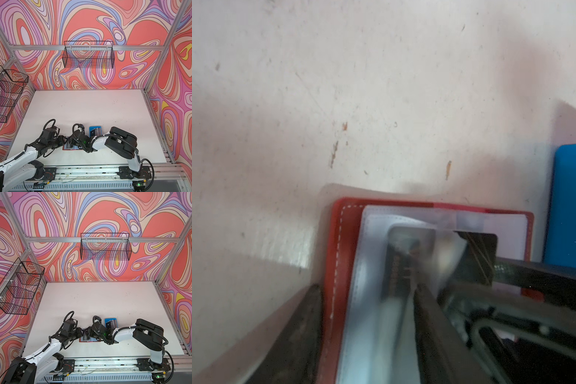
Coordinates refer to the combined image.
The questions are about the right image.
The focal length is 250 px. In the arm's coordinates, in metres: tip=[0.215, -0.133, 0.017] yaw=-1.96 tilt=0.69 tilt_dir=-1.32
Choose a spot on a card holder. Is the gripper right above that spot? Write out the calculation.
Card holder: at (344, 249)
Spot straight below the gripper: (360, 297)
Offset right in the image ≈ -0.004 m
Offset up in the image ≈ 0.019 m
Image right, in the arm's axes = (cos(yaw), sin(yaw)) = (cos(-1.96), sin(-1.96)) = (-0.379, -0.925)
Image up, in the arm's axes = (-sin(yaw), cos(yaw)) = (0.925, -0.379)
Move = offset right × image right + offset up × image up = -0.004 × (-0.379, -0.925) + 0.019 × (0.925, -0.379) = (0.019, -0.004) m
New position = tip + move = (0.215, -0.133) + (0.019, -0.004) = (0.234, -0.137) m
Distance to move = √(0.019² + (-0.004)²) = 0.019 m
Lined up (within 0.02 m)? 0.019 < 0.02, so yes
